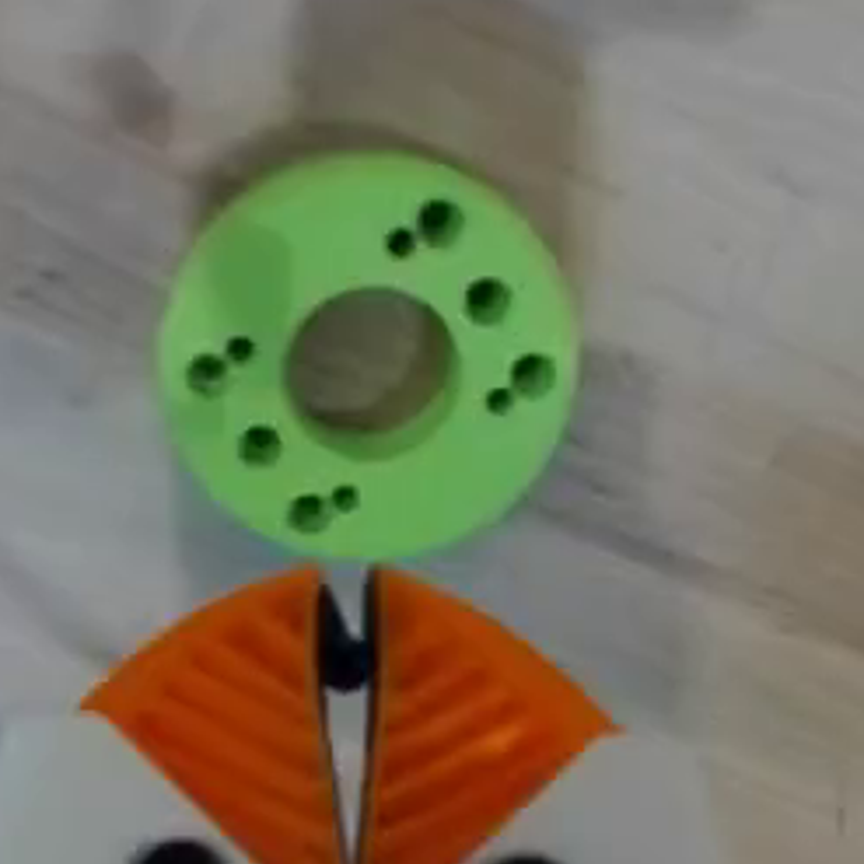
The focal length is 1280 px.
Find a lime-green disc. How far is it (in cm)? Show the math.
Location: (362, 222)
Edges: (159, 356), (575, 356)
Size in pixels = 575 - 159 = 416 px
True size ≈ 8.9 cm
Distance = focal length × true size / size in pixels = 1280 × 8.9 / 416 = 27.4 cm
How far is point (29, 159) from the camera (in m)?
0.27
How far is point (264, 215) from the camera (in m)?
0.26
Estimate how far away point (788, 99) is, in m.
0.28
